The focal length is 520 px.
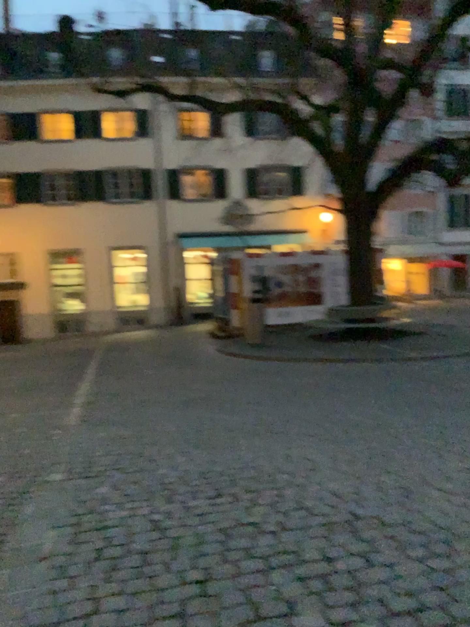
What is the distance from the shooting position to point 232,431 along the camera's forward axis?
497cm

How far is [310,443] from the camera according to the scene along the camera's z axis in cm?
452

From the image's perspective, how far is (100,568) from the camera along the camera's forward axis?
265cm

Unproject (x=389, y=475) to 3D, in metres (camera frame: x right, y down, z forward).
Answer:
(1.10, 1.19, 3.71)

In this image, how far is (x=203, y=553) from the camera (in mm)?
2730

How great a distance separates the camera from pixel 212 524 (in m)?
3.06

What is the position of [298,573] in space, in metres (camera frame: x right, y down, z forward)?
(0.31, 1.27, 2.49)

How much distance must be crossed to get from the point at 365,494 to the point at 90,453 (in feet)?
7.82

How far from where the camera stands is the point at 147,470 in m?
4.05

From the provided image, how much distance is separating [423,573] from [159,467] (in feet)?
7.23

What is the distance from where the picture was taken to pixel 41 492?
3719 millimetres

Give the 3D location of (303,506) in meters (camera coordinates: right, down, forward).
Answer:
(0.43, 1.24, 3.24)

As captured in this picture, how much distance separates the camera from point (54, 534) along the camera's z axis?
3057 millimetres

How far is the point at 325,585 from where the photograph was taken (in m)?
2.38
